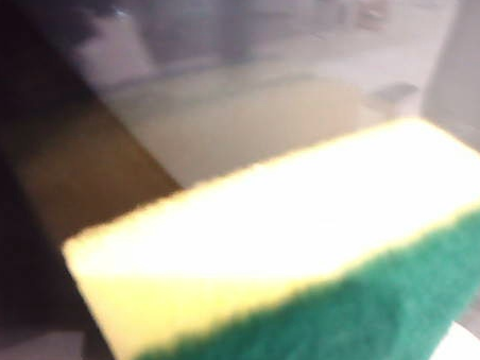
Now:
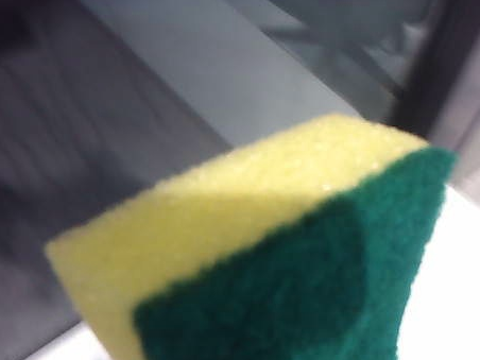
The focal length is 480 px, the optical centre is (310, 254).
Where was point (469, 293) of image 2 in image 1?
out of view
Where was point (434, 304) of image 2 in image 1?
out of view
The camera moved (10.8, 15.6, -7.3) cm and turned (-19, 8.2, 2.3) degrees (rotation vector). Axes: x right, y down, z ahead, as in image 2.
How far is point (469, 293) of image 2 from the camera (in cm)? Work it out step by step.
Match in image 1: out of view, so can't triangulate
Depth ≈ 62.6 cm
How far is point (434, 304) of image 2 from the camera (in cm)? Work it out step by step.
Match in image 1: out of view, so can't triangulate
Depth ≈ 61.0 cm
